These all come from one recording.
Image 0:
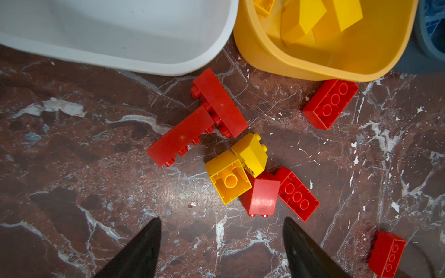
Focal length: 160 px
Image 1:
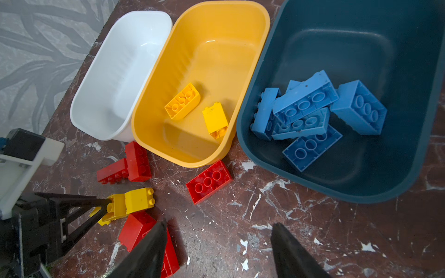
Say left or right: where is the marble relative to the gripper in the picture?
right
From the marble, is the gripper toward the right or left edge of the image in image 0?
right
